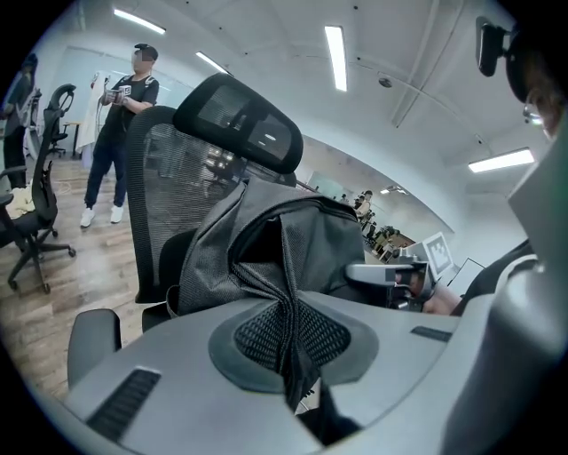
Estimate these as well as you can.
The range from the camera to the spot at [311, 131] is 3000 mm.
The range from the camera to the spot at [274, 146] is 373 mm.
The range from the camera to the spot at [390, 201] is 4925 mm.
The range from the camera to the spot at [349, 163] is 5375 mm.
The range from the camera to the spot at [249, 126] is 308 mm.
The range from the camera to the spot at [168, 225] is 278 mm.
